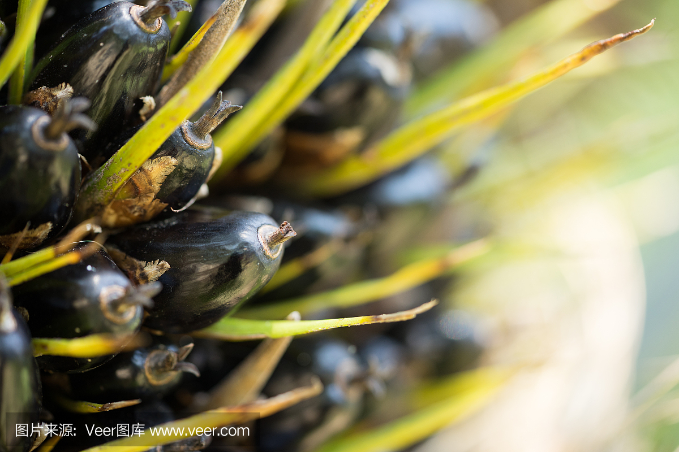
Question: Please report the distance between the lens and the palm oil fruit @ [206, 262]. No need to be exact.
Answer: 16 centimeters

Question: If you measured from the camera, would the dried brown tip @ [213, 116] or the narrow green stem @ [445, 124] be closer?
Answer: the dried brown tip

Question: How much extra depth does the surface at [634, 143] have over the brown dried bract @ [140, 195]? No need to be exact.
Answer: 11 centimeters

